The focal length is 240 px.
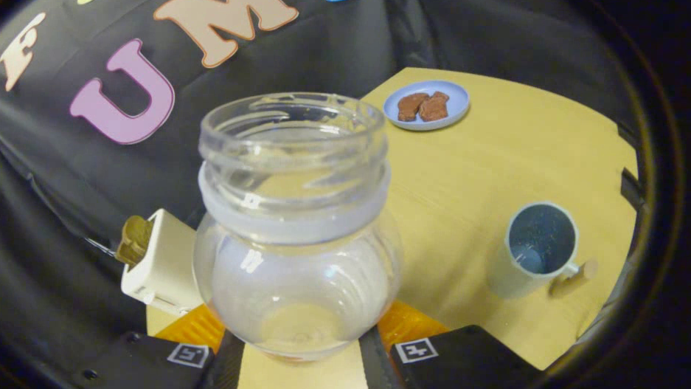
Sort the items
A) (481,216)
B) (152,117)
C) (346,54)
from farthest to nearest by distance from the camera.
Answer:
(346,54)
(152,117)
(481,216)

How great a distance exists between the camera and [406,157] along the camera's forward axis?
17.73 inches

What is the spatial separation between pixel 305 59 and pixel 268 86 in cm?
15.3

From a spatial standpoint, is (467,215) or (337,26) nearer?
(467,215)

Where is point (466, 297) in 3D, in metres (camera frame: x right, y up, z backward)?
(0.145, -0.131, -0.229)

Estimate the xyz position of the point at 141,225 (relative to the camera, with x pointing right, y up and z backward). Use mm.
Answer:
(-375, -68, -328)

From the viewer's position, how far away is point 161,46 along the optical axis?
37.3 cm

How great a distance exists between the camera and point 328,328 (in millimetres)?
77

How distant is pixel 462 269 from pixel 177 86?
2.484 ft

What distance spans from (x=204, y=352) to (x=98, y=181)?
776 millimetres

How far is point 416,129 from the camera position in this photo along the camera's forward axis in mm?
471

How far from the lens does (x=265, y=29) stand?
1.662 feet

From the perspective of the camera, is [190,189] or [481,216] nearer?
[481,216]

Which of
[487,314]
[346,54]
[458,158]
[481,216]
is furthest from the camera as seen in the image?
[346,54]

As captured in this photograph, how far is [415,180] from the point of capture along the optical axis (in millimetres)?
402

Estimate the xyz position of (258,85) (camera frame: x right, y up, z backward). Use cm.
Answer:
(-23.4, 35.8, -59.2)

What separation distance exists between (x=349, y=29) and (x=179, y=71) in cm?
55.4

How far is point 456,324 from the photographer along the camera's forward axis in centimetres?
20.8

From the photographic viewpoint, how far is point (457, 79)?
0.565 m

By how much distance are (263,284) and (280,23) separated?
766 millimetres

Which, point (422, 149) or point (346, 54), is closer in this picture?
point (422, 149)

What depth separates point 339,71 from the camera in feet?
2.255

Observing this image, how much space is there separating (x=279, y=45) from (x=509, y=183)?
0.686 meters
